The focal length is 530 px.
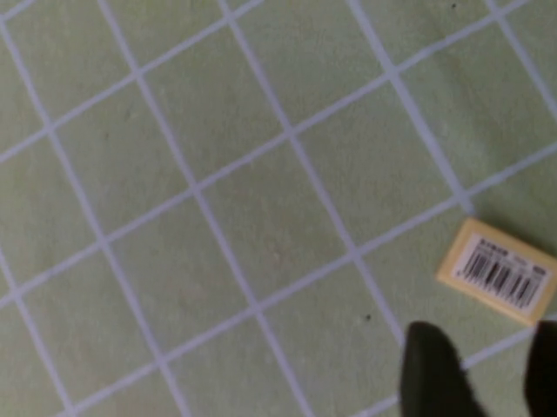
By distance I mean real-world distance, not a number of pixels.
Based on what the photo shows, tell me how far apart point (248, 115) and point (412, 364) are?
0.124 meters

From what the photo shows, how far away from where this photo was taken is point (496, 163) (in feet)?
0.597

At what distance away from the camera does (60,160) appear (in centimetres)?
20.6

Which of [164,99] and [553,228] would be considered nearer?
[553,228]

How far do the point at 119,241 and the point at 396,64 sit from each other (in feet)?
0.396

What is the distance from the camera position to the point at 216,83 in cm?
19.8

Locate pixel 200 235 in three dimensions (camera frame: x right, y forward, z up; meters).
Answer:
(-0.028, 0.196, -0.006)

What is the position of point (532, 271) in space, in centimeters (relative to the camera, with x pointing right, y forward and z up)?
(8.5, 17.7, -1.7)

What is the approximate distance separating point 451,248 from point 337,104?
6.5cm

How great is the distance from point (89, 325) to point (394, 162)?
0.128 meters

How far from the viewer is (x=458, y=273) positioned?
0.180 metres

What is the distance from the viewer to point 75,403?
0.657 feet

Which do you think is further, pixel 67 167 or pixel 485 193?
pixel 67 167

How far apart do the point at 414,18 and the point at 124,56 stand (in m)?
0.109

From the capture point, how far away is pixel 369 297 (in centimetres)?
18.6

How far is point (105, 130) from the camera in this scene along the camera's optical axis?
20.4 centimetres

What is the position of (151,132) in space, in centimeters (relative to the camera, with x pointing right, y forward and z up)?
(-4.7, 20.1, 3.3)

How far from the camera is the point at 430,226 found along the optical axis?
18.4 cm

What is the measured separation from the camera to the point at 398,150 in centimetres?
18.7

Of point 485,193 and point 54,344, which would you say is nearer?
point 485,193

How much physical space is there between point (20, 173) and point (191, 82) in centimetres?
7.6
